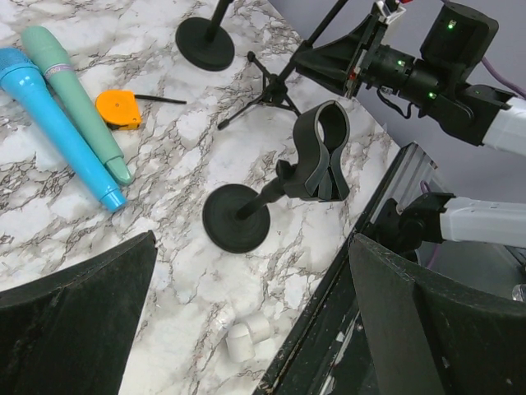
Prompt: Left or right of the gripper: the blue microphone at x=22, y=81?
[A] left [B] right
Response: [A] left

Prompt: Could you estimate how far the blue microphone at x=22, y=81 is from the camera?
[A] 85 cm [B] 57 cm [C] 38 cm [D] 26 cm
Response: [C] 38 cm

